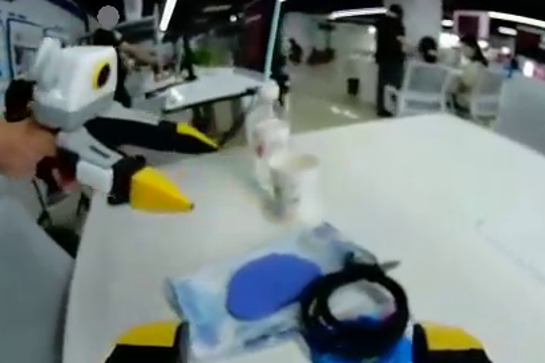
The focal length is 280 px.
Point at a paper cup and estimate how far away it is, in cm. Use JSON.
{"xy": [305, 206], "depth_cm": 40.2}
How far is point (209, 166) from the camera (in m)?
0.58
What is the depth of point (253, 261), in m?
0.33
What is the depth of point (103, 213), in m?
0.44
